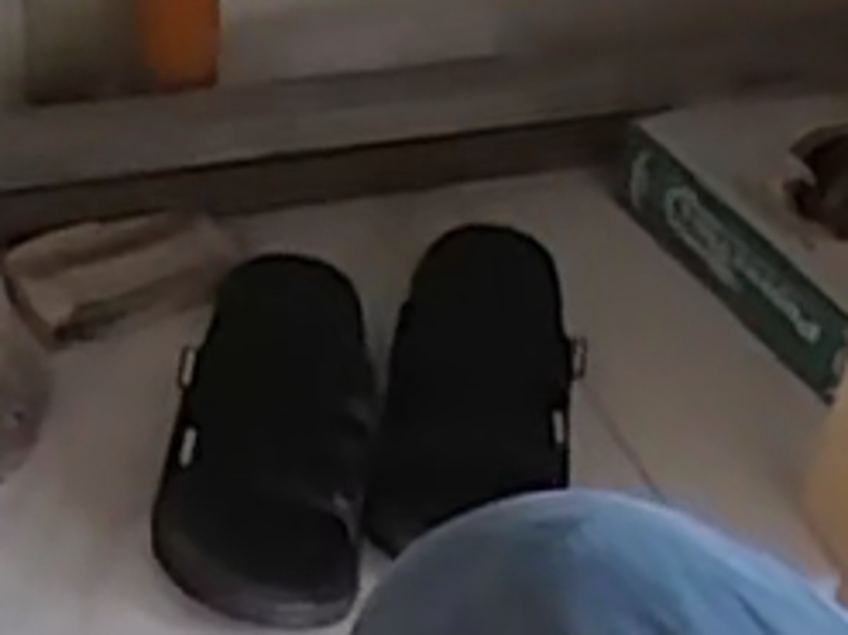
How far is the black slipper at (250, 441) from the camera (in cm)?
103.4
